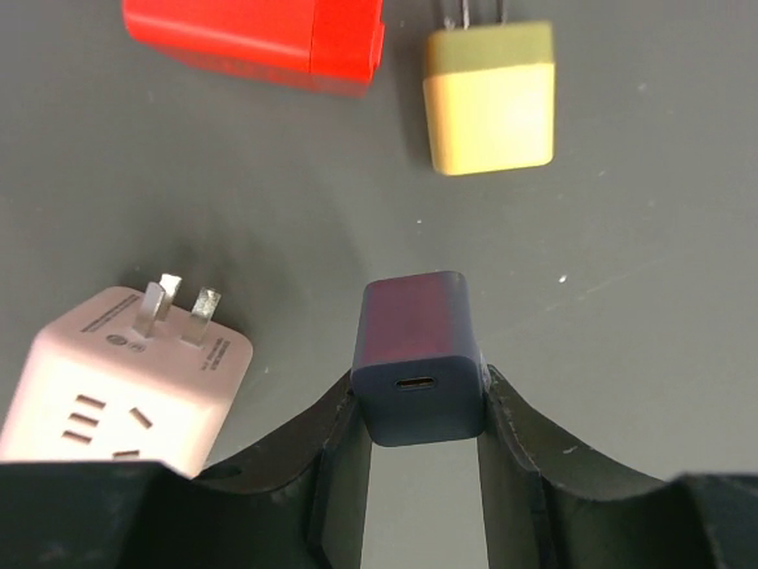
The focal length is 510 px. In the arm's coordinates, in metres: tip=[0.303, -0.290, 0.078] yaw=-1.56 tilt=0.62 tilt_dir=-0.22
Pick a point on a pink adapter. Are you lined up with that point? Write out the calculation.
Pink adapter: pixel (125, 383)
Spot straight below the gripper: (424, 377)
Error right in the image ≈ -0.087 m
Error up in the image ≈ 0.000 m
Image right, in the arm's axes = (cos(yaw), sin(yaw)) = (cos(-1.56), sin(-1.56)) = (0.011, -1.000)
Image up, in the arm's axes = (-sin(yaw), cos(yaw)) = (1.000, 0.011)
Move = error right · image right + error up · image up = -0.087 · (0.011, -1.000) + 0.000 · (1.000, 0.011) = (-0.001, 0.087) m
New position = tip + move = (0.303, -0.290) + (-0.001, 0.087) = (0.302, -0.203) m
Distance to move = √((-0.001)² + 0.087²) = 0.087 m
Lined up (within 0.02 m)? 0.087 ≥ 0.02, so no
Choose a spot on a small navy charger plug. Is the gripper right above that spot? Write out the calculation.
Small navy charger plug: pixel (415, 349)
Spot straight below the gripper: (424, 377)
Error right in the image ≈ -0.007 m
Error up in the image ≈ 0.021 m
Image right, in the arm's axes = (cos(yaw), sin(yaw)) = (cos(-1.56), sin(-1.56)) = (0.011, -1.000)
Image up, in the arm's axes = (-sin(yaw), cos(yaw)) = (1.000, 0.011)
Move = error right · image right + error up · image up = -0.007 · (0.011, -1.000) + 0.021 · (1.000, 0.011) = (0.021, 0.007) m
New position = tip + move = (0.303, -0.290) + (0.021, 0.007) = (0.324, -0.283) m
Distance to move = √(0.021² + 0.007²) = 0.022 m
Lined up (within 0.02 m)? 0.022 ≥ 0.02, so no
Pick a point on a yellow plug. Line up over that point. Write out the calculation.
Yellow plug: pixel (490, 97)
Spot straight below the gripper: (424, 377)
Error right in the image ≈ 0.027 m
Error up in the image ≈ 0.081 m
Image right, in the arm's axes = (cos(yaw), sin(yaw)) = (cos(-1.56), sin(-1.56)) = (0.011, -1.000)
Image up, in the arm's axes = (-sin(yaw), cos(yaw)) = (1.000, 0.011)
Move = error right · image right + error up · image up = 0.027 · (0.011, -1.000) + 0.081 · (1.000, 0.011) = (0.081, -0.026) m
New position = tip + move = (0.303, -0.290) + (0.081, -0.026) = (0.384, -0.316) m
Distance to move = √(0.081² + (-0.026)²) = 0.085 m
Lined up before moving (within 0.02 m)? 0.085 ≥ 0.02, so no
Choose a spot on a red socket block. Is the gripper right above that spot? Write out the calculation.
Red socket block: pixel (252, 38)
Spot straight below the gripper: (424, 377)
Error right in the image ≈ -0.041 m
Error up in the image ≈ 0.089 m
Image right, in the arm's axes = (cos(yaw), sin(yaw)) = (cos(-1.56), sin(-1.56)) = (0.011, -1.000)
Image up, in the arm's axes = (-sin(yaw), cos(yaw)) = (1.000, 0.011)
Move = error right · image right + error up · image up = -0.041 · (0.011, -1.000) + 0.089 · (1.000, 0.011) = (0.089, 0.042) m
New position = tip + move = (0.303, -0.290) + (0.089, 0.042) = (0.392, -0.248) m
Distance to move = √(0.089² + 0.042²) = 0.098 m
Lined up (within 0.02 m)? 0.098 ≥ 0.02, so no
